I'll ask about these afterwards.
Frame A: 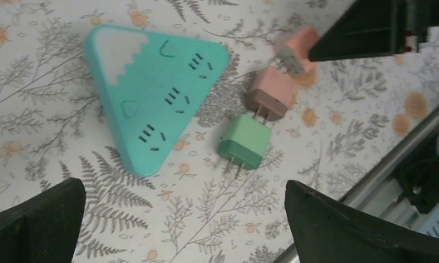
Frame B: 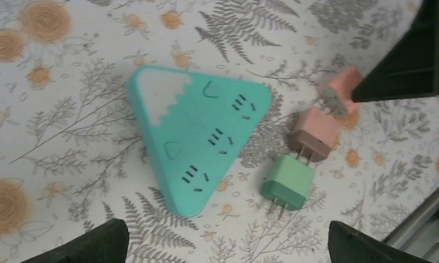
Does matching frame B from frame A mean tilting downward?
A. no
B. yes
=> A. no
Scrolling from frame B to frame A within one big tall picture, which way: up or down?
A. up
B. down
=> B. down
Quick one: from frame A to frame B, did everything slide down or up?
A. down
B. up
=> A. down
